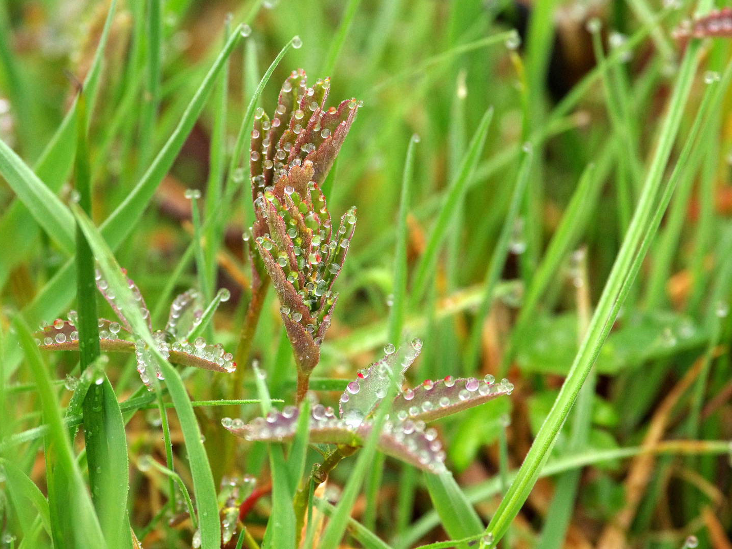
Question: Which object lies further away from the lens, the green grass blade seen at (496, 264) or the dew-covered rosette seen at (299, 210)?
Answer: the green grass blade

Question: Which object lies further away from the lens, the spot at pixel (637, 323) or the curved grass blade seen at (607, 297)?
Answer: the spot at pixel (637, 323)

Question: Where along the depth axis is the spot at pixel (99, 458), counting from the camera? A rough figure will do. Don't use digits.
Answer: one hundred twenty-four millimetres

